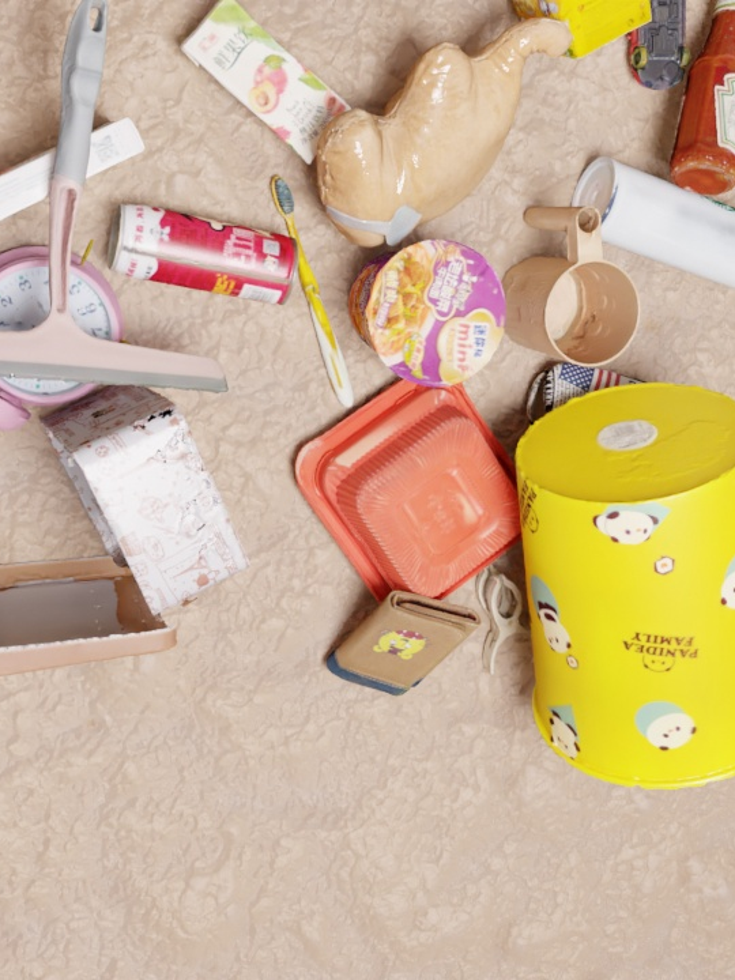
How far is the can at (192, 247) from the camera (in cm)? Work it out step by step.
Endpoints: (115, 236), (295, 270)
Actual size ≈ 13.6 cm
Apparent size = √((295 − 115)² + (270 − 236)²) = 183 px
Focal length ≈ 1250 px
Distance from the camera = focal length × actual size / apparent size = 1250 × 13.6 / 183 = 92.9 cm
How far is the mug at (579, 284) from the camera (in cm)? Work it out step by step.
Endpoints: (572, 206), (573, 363)
Actual size ≈ 12.8 cm
Apparent size = √((573 − 572)² + (363 − 206)²) = 157 px
Distance from the camera = focal length × actual size / apparent size = 1250 × 12.8 / 157 = 101.9 cm
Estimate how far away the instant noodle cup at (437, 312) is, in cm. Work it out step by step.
Endpoints: (350, 312), (505, 312)
Actual size ≈ 12.2 cm
Apparent size = 505 − 350 = 155 px
Distance from the camera = focal length × actual size / apparent size = 1250 × 12.2 / 155 = 98.4 cm
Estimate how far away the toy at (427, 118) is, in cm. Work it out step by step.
Endpoints: (325, 211), (570, 32)
Actual size ≈ 23.0 cm
Apparent size = √((570 − 325)² + (211 − 32)²) = 303 px
Distance from the camera = focal length × actual size / apparent size = 1250 × 23.0 / 303 = 94.9 cm
